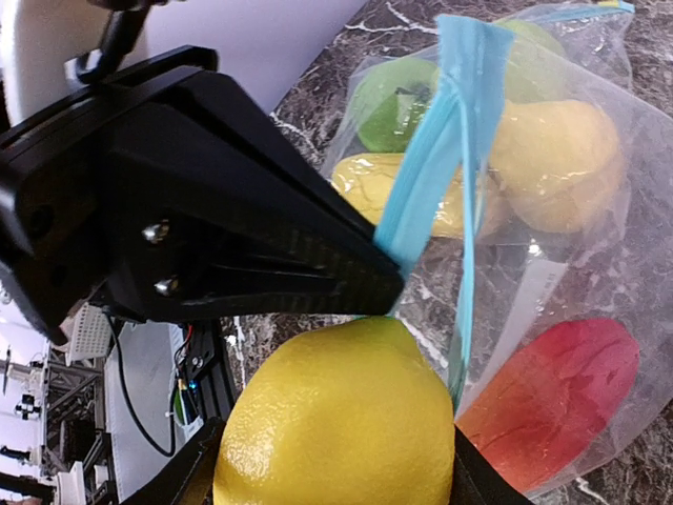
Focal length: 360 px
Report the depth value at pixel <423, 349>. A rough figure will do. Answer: About 22 cm from the camera.
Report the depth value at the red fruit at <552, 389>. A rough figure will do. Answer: About 14 cm from the camera.
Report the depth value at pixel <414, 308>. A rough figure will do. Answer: About 23 cm from the camera.
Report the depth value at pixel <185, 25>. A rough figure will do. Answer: About 39 cm from the camera.
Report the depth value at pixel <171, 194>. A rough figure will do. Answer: About 7 cm from the camera.
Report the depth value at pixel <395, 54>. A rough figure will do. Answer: About 33 cm from the camera.
